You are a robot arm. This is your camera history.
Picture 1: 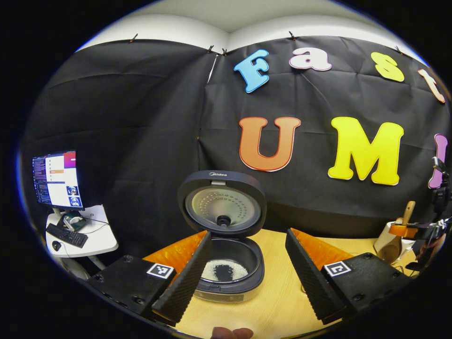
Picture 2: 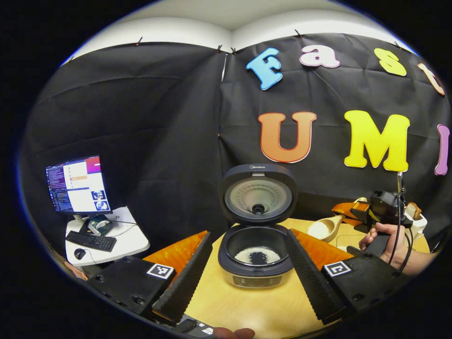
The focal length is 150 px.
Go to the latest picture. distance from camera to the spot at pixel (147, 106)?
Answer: 0.693 m
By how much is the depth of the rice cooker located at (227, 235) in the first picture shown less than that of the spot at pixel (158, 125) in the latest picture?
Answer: 0.371 m
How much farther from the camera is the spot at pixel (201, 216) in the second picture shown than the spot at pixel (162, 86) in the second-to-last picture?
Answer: 0.274 m
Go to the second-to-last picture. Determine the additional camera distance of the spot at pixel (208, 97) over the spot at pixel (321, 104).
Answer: 0.398 m
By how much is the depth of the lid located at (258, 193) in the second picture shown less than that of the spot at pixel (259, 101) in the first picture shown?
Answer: 0.303 m
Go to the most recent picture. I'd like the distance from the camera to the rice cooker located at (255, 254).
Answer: 0.426 m
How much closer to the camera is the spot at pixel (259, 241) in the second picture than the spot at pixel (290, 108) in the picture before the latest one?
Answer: 0.138 m
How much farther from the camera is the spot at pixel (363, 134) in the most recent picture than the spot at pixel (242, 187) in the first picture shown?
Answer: 0.110 m
